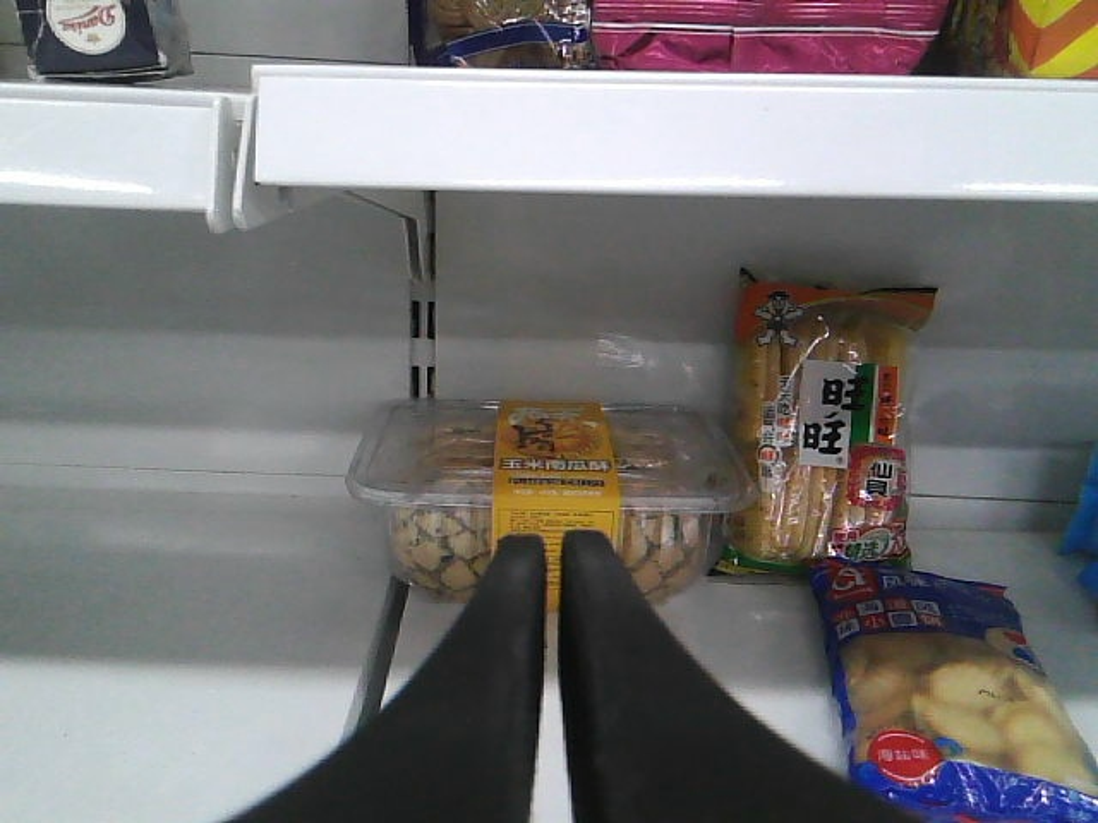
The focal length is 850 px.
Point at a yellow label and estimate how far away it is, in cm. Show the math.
Position in the image: (555, 491)
Opposite edges: (493, 505), (620, 505)
Apparent span = 620 - 493 = 127 px
Physical span ≈ 7.1 cm
Distance = focal length · physical span / apparent span = 850 · 7.1 / 127 = 47.5 cm
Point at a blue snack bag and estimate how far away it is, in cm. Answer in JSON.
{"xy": [944, 676], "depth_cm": 41.9}
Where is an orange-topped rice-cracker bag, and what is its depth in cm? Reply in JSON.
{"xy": [832, 431], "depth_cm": 55.5}
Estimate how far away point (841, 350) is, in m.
0.553
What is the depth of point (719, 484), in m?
0.501
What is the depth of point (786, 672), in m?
0.471
